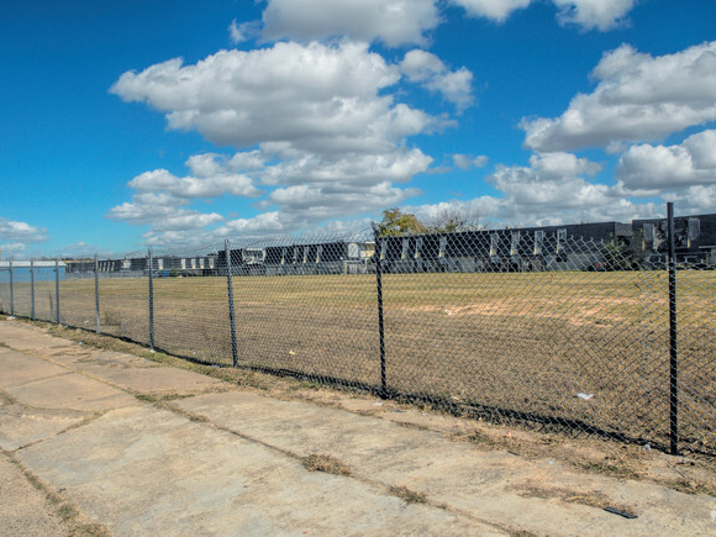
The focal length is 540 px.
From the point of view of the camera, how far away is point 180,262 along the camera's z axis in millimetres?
10292

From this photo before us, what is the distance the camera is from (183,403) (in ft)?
20.8

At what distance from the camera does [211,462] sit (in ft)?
14.7

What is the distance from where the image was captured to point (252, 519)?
350 centimetres

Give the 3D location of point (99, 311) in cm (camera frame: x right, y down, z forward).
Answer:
(-633, 106, 1310)

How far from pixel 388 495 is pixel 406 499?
142 millimetres

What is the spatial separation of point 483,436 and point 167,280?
7.22 m

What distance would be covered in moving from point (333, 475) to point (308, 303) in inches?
179

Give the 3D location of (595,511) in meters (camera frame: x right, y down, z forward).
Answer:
(1.49, 1.52, 3.43)

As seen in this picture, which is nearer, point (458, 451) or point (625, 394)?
point (458, 451)

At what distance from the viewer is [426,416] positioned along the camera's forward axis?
219 inches

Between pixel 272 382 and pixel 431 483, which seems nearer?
pixel 431 483

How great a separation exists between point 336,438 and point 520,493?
1.78m

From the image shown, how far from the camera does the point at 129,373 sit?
319 inches

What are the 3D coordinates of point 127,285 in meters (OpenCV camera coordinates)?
(-5.06, 0.38, 11.77)

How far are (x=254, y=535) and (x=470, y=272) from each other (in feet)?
11.5

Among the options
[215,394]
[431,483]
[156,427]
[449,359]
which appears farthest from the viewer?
[449,359]

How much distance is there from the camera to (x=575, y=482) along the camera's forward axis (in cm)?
388

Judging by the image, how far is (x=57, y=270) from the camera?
1361cm

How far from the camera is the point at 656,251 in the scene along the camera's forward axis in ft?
16.2

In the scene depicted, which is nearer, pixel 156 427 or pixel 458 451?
pixel 458 451

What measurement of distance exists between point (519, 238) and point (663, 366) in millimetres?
3202

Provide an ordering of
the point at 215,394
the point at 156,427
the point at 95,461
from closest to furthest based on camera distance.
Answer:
the point at 95,461 → the point at 156,427 → the point at 215,394
